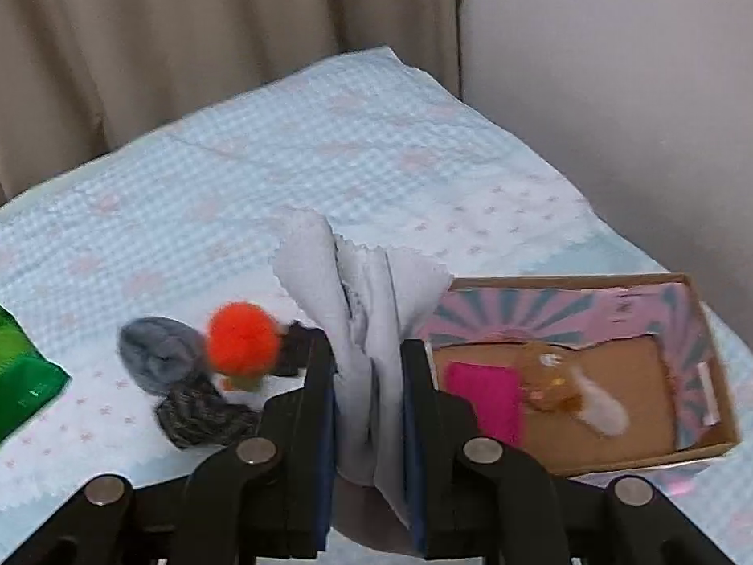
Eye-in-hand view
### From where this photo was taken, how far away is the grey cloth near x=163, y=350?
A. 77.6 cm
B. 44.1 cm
B

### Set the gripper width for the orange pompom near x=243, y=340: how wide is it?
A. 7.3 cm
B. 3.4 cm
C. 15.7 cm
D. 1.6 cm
A

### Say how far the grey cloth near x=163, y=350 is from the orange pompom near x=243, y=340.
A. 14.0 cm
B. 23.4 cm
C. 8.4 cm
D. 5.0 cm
C

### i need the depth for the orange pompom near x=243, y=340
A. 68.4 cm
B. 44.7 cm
B

